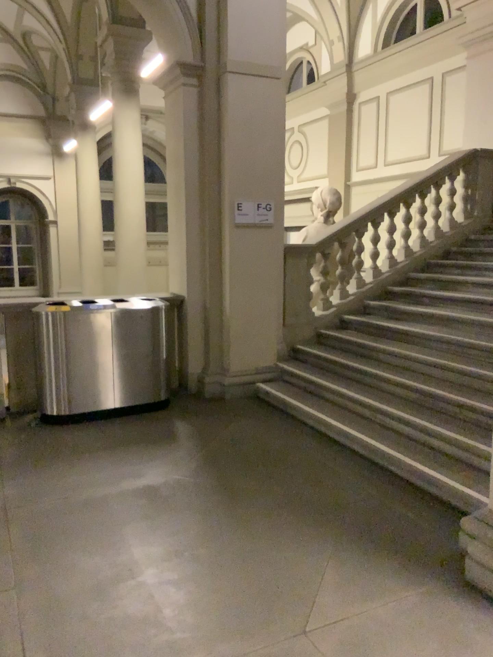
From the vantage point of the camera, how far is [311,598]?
7.83 feet

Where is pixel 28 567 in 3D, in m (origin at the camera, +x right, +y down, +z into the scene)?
(-1.03, 1.17, 2.61)

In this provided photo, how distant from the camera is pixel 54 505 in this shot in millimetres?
3217

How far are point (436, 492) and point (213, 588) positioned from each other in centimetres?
148

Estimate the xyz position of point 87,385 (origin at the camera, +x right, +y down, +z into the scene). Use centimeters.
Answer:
(-137, 55, 475)

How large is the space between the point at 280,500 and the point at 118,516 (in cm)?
95

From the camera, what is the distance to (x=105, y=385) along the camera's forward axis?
4.82 meters

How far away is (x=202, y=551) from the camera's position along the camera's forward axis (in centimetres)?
274

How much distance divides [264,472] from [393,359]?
189 cm

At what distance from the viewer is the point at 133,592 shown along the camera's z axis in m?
2.43

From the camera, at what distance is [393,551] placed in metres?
2.74

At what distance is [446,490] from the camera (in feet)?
10.3

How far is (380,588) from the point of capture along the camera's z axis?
2.46 meters

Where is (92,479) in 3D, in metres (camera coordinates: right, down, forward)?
(-0.99, 1.03, 3.56)

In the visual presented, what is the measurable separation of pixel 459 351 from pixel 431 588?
8.67ft

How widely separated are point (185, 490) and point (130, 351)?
69.9 inches

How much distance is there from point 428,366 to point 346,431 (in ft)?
3.45

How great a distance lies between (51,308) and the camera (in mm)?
4586
